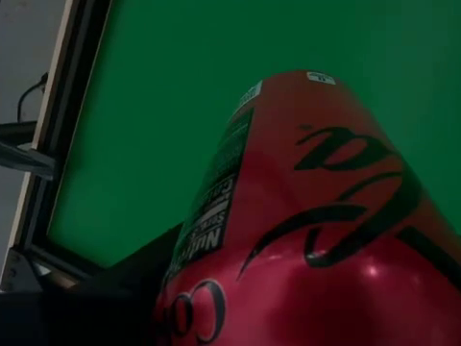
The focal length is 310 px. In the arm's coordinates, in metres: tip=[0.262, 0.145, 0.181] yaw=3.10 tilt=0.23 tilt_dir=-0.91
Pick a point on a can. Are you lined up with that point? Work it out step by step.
Can: at (321, 211)
Going straight down, the gripper lands at: (294, 230)
Gap right in the picture ≈ 0.008 m
Gap up in the picture ≈ 0.021 m
Picture right, in the arm's axes = (cos(yaw), sin(yaw)) = (cos(3.10), sin(3.10)) = (-0.999, 0.042)
Picture up, in the arm's axes = (-sin(yaw), cos(yaw)) = (-0.042, -0.999)
Move = gap right · picture right + gap up · picture up = 0.008 · (-0.999, 0.042) + 0.021 · (-0.042, -0.999) = (-0.009, -0.021) m
Goal = tip + move = (0.262, 0.145) + (-0.009, -0.021) = (0.253, 0.124) m
Length of the move = √((-0.009)² + (-0.021)²) = 0.023 m
Lined up (within 0.02 m)? 0.023 ≥ 0.02, so no
